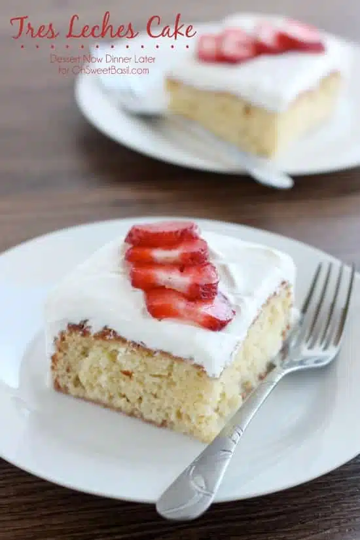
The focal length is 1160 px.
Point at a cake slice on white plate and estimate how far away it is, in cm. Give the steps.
Position in the image: (169, 325)
Edges: (50, 353), (291, 298)
Size in pixels = √((291 - 50)² + (353 - 298)²) = 247 px
Physical size ≈ 10.6 cm
Depth = focal length × physical size / size in pixels = 1160 × 10.6 / 247 = 49.8 cm
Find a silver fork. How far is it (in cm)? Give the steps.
Position in the image: (290, 359)
Edges: (170, 518), (353, 265)
Size in pixels = √((353 - 170)² + (518 - 265)²) = 312 px
Physical size ≈ 13.8 cm
Depth = focal length × physical size / size in pixels = 1160 × 13.8 / 312 = 51.3 cm
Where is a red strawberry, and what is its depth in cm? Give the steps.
Position in the image: (190, 309)
Edges: (145, 300), (234, 316)
Size in pixels = √((234 - 145)² + (316 - 300)²) = 90 px
Physical size ≈ 3.7 cm
Depth = focal length × physical size / size in pixels = 1160 × 3.7 / 90 = 47.7 cm
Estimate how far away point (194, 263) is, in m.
0.505
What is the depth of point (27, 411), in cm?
48.6
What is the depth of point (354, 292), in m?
0.554
